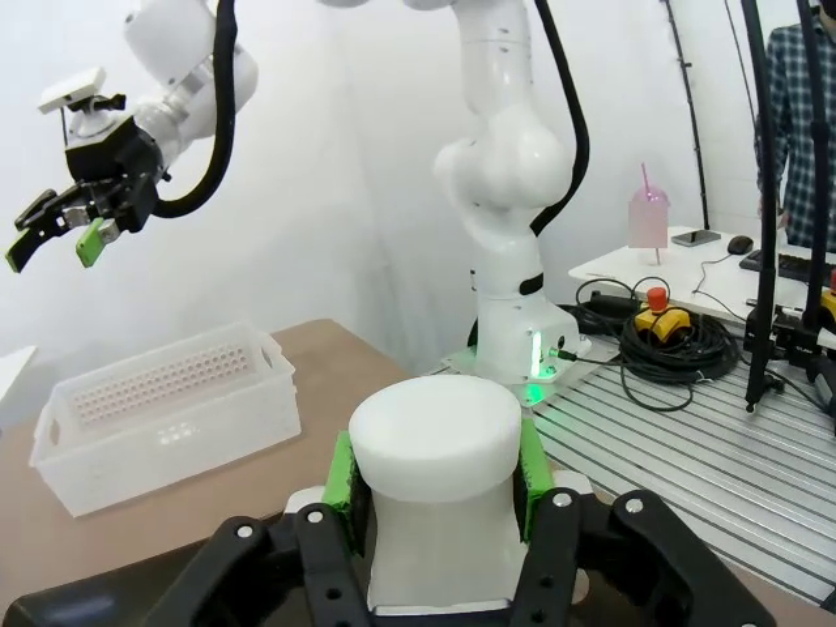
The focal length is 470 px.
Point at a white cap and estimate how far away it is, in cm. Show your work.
Position in the image: (434, 438)
Opposite edges: (352, 438), (519, 438)
Apparent size = 519 - 352 = 167 px
True size ~ 4.6 cm
Depth = focal length * true size / apparent size = 470 * 4.6 / 167 = 12.9 cm
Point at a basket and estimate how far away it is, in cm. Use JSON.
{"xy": [161, 438], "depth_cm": 38.2}
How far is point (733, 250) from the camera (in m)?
1.028
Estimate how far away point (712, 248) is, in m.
1.085
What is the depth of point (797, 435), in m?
0.488
